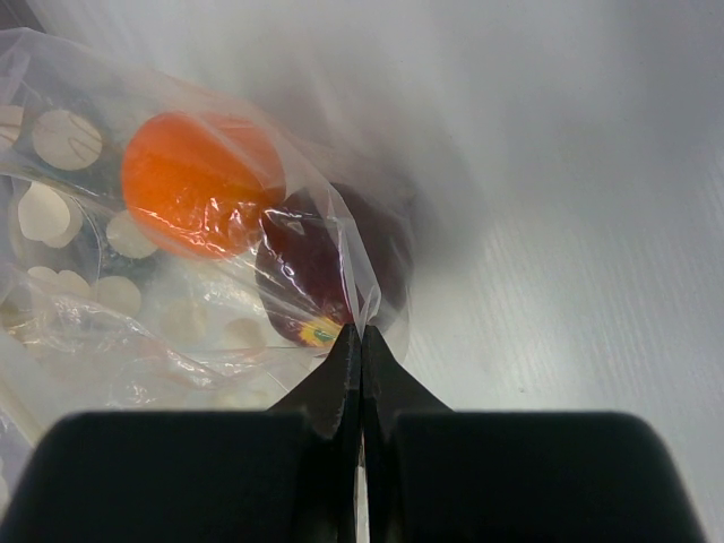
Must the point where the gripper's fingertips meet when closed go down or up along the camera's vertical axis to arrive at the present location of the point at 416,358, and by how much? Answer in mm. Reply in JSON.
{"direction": "down", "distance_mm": 31}

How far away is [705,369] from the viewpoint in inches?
7.37

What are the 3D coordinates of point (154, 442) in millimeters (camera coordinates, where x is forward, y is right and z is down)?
(32, -16, 12)

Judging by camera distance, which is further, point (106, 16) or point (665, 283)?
point (106, 16)

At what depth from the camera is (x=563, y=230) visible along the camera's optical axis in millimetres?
202

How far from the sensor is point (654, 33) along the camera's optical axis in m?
0.16

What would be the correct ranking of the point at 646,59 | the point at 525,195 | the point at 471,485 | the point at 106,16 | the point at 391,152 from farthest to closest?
the point at 106,16 > the point at 391,152 > the point at 525,195 > the point at 646,59 > the point at 471,485

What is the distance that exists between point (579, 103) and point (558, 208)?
45 millimetres

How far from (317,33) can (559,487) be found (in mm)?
260

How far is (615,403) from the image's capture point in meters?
0.21

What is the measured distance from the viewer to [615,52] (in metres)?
0.17

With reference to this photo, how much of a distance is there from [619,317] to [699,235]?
47 mm

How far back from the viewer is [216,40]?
28.2 centimetres

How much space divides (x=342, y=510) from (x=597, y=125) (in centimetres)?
18.3

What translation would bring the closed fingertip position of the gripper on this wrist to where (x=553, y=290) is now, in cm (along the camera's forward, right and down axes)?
(6.4, 9.2, -1.3)

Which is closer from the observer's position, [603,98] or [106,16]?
[603,98]

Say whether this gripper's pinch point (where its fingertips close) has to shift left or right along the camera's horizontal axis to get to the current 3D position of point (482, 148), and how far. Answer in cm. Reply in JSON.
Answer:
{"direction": "right", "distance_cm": 5.7}

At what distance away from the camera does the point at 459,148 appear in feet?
0.71

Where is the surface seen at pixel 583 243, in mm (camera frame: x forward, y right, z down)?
(199, 98, -15)

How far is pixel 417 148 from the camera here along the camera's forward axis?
9.02 inches

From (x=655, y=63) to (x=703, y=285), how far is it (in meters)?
0.09

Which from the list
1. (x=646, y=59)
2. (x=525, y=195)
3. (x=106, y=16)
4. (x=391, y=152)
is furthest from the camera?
(x=106, y=16)

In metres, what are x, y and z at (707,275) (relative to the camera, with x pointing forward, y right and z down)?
(0.177, 0.138, 0.000)

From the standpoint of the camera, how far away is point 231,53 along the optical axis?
0.915ft

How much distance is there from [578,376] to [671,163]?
10.6cm

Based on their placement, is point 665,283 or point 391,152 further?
point 391,152

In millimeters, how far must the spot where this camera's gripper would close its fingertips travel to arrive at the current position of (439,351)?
122
